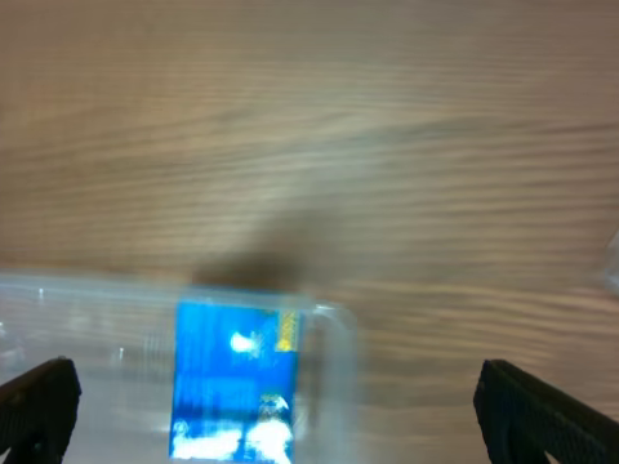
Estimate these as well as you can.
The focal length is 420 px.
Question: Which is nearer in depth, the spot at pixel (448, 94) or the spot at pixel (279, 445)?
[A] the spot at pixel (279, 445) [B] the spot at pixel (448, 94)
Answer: A

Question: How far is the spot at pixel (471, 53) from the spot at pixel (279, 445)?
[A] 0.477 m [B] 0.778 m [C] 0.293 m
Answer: C

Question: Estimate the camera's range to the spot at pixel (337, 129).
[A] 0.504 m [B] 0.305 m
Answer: B

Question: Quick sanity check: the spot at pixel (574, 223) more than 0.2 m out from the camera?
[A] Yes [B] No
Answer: A

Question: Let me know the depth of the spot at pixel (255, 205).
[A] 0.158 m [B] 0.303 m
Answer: B

